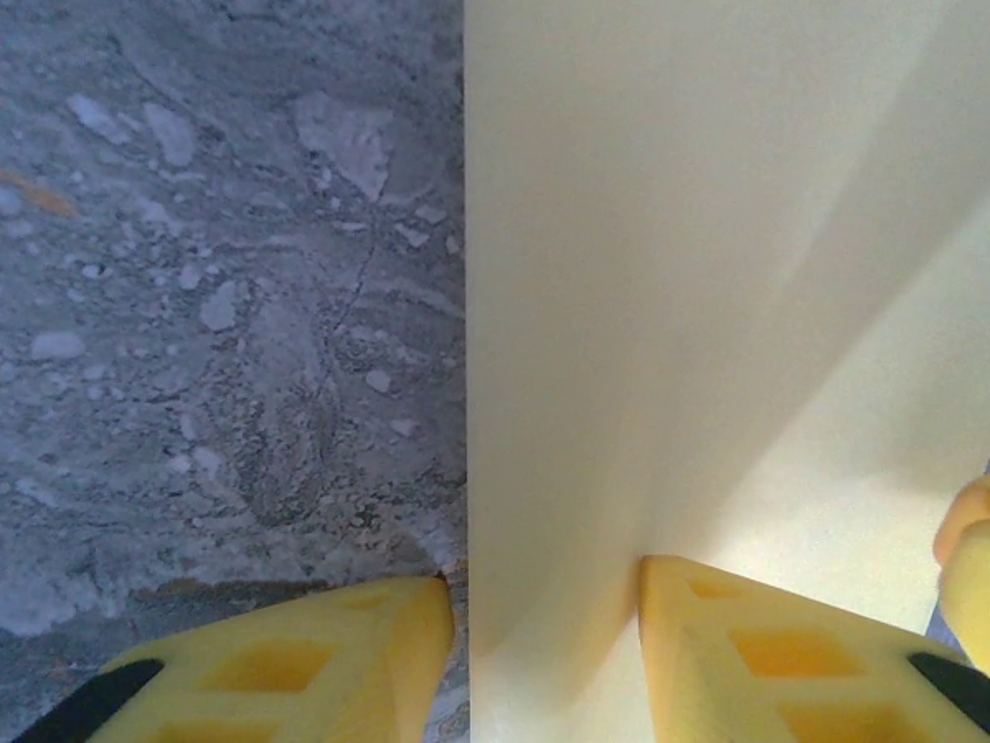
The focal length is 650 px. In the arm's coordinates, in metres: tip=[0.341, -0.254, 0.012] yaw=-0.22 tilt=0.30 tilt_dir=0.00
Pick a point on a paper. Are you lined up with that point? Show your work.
Paper: pixel (710, 250)
Where the gripper would land: (528, 593)
Gap right in the picture ≈ 0.022 m
Gap up in the picture ≈ 0.049 m
Picture right, in the arm's axes = (cos(yaw), sin(yaw)) = (cos(-0.22), sin(-0.22)) = (0.976, -0.218)
Picture up, in the arm's axes = (-sin(yaw), cos(yaw)) = (0.218, 0.976)
Move = gap right × picture right + gap up × picture up = 0.022 × (0.976, -0.218) + 0.049 × (0.218, 0.976) = (0.032, 0.043) m
Goal = tip + move = (0.341, -0.254) + (0.032, 0.043) = (0.373, -0.211) m
Distance to move = √(0.032² + 0.043²) = 0.054 m
Lined up (within 0.02 m)? 0.054 ≥ 0.02, so no
